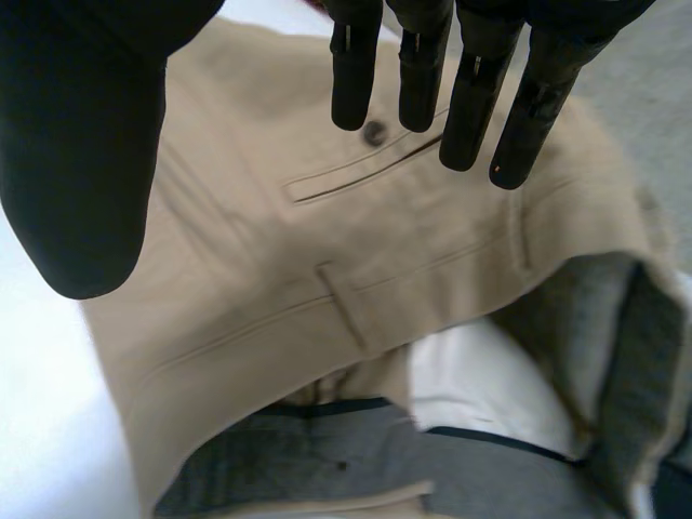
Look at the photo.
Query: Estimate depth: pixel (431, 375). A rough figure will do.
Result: 28 cm or so.
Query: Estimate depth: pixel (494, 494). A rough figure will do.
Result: 24 cm or so.
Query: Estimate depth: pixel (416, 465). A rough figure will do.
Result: 23 cm or so.
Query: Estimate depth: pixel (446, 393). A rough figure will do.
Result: 27 cm or so.
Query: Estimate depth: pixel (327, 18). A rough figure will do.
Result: 66 cm or so.
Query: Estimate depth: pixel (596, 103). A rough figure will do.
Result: 60 cm or so.
